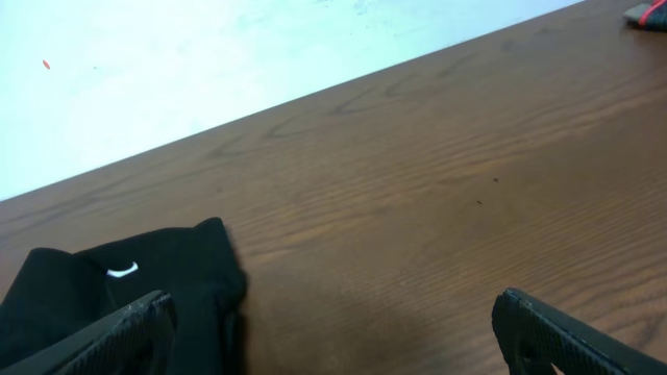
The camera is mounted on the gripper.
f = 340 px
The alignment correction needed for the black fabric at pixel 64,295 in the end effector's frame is 21.2 cm left and 11.9 cm down.
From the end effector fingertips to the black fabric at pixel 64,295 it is 27.4 cm.
